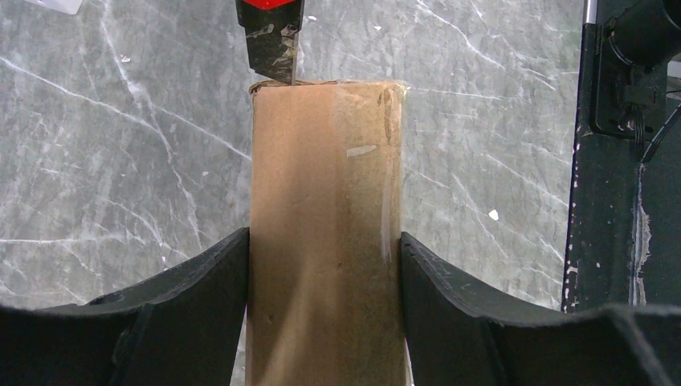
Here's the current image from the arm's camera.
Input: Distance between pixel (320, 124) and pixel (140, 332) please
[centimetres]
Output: about 9.7 cm
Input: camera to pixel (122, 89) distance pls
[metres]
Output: about 0.331 m
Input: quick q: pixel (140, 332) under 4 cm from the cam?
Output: no
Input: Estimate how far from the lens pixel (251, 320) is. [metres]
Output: about 0.133 m
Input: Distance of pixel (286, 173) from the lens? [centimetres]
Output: about 13.7 cm
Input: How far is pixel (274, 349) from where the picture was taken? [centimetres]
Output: about 12.8 cm
